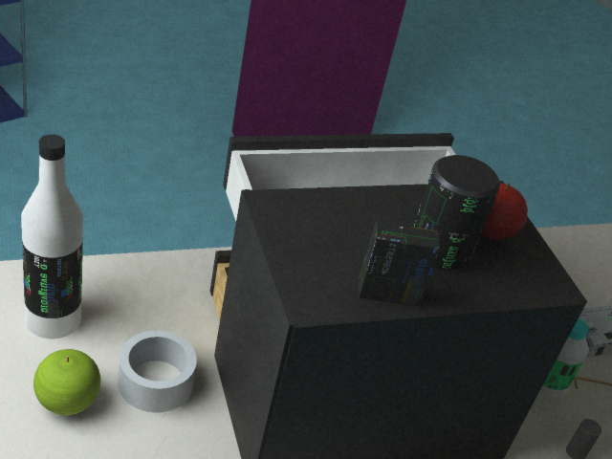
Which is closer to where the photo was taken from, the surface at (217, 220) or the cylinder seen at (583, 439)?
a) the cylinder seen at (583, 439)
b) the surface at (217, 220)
a) the cylinder seen at (583, 439)
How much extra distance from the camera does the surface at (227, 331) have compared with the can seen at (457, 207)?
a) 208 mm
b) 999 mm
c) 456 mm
a) 208 mm
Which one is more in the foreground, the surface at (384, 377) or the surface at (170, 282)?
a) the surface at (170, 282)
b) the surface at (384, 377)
b) the surface at (384, 377)
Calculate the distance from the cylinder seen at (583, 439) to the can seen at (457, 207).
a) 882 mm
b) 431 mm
b) 431 mm
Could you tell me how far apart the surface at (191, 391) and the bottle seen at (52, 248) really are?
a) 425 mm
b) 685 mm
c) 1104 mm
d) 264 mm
d) 264 mm
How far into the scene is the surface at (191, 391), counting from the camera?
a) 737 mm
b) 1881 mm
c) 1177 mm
c) 1177 mm
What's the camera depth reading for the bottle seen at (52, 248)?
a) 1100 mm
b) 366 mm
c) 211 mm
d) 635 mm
a) 1100 mm
